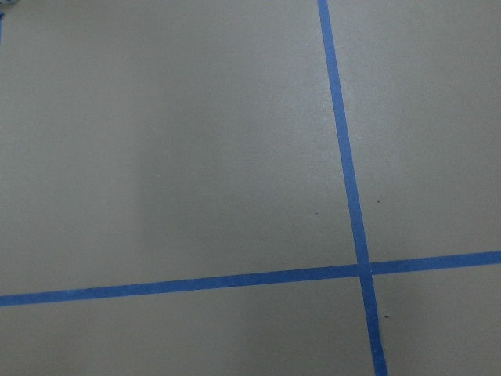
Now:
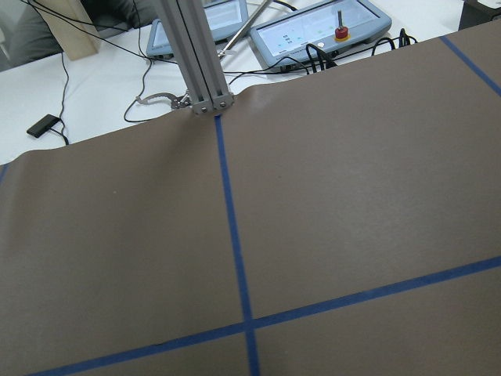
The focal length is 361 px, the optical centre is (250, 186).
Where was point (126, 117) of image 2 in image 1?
out of view
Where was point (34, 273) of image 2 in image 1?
out of view
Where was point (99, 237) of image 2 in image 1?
out of view
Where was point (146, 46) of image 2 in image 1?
out of view
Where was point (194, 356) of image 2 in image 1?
out of view
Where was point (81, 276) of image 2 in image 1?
out of view
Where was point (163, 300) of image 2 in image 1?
out of view
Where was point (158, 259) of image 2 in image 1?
out of view
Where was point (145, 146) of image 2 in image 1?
out of view
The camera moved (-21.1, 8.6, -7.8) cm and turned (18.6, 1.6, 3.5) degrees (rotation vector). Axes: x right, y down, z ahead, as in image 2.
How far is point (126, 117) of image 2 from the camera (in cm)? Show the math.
Match in image 1: out of view, so can't triangulate
Depth: about 74.2 cm
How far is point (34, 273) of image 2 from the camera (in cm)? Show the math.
Match in image 1: out of view, so can't triangulate
Depth: about 43.6 cm
